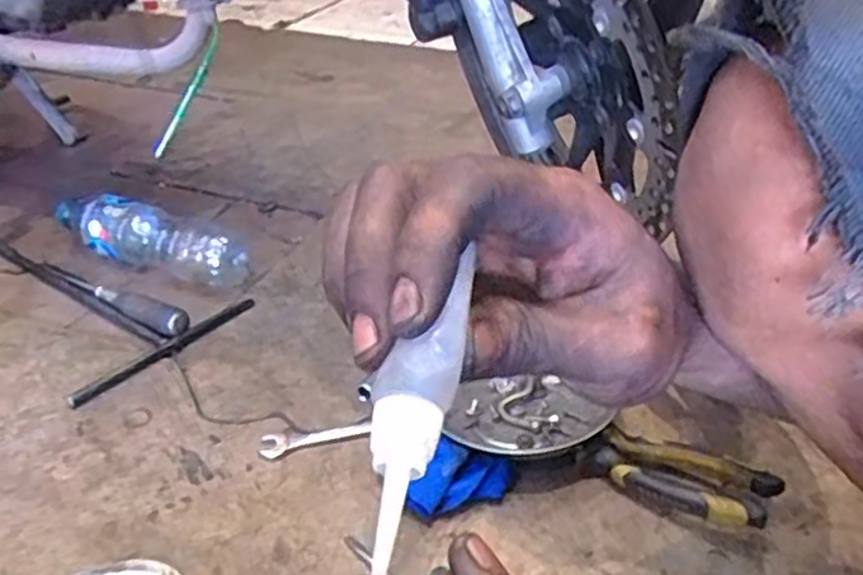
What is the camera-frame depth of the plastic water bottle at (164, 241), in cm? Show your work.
Opposite edges: (55, 210), (251, 267)
Actual size parallel to the image plane ≈ 21.1 cm
Size in the image = √((251 − 55)² + (267 − 210)²) = 204 px
Focal length ≈ 800 px
Distance = focal length × actual size / size in the image = 800 × 21.1 / 204 = 82.7 cm
